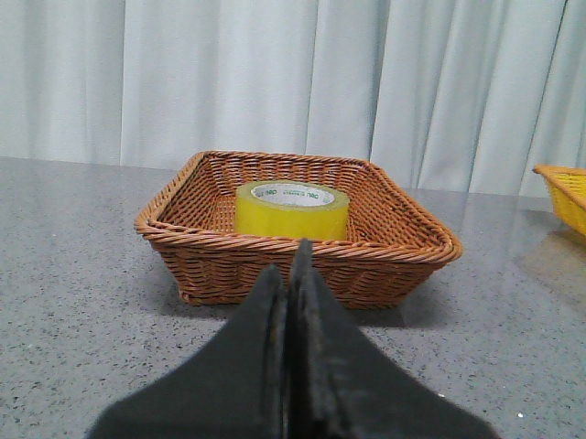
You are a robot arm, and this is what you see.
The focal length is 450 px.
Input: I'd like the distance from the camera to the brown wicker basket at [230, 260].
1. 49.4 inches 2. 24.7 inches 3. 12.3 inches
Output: 3.
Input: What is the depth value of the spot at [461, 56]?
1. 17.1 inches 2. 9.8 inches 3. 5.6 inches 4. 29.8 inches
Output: 4.
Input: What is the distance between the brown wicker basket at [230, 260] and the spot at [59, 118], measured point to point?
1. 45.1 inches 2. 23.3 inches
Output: 2.
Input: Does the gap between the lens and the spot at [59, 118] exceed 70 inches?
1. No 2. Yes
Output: 1.
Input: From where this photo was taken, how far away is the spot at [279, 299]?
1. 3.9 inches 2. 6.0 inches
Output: 1.
